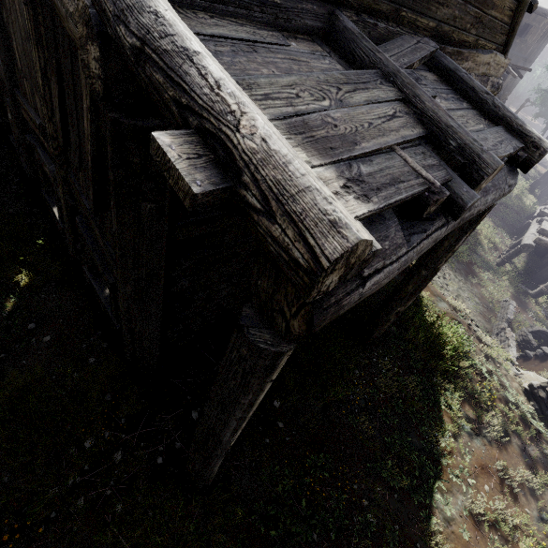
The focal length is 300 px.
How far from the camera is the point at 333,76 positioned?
246cm

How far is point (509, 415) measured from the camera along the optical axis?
702 centimetres

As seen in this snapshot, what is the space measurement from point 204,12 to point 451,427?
7908mm

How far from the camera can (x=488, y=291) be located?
15.2 meters

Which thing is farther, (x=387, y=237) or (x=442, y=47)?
(x=442, y=47)

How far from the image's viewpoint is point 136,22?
5.50 feet

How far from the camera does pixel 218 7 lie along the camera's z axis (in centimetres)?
225

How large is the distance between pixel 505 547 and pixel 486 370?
3.24m

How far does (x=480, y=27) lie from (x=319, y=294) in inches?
260

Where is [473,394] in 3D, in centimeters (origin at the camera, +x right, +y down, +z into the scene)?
(467, 281, 719)

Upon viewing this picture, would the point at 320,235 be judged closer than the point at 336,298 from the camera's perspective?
Yes

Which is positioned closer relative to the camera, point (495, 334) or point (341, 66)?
point (341, 66)

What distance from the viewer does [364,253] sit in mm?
1521

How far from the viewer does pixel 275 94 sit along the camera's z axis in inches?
79.6

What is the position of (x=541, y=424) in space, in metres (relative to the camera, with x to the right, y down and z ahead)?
(6.07, 3.40, 7.01)

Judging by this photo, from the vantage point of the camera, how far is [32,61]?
4.08 m

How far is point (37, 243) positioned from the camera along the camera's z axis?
631 centimetres

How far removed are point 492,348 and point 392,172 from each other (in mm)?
8530

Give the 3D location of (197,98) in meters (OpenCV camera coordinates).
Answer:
(-0.40, -0.92, 1.53)

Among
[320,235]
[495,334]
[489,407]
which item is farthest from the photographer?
[495,334]

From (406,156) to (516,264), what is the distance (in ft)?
70.0

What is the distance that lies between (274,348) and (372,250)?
86 centimetres

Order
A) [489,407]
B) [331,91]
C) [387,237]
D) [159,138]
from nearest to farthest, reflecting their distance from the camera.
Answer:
1. [159,138]
2. [387,237]
3. [331,91]
4. [489,407]
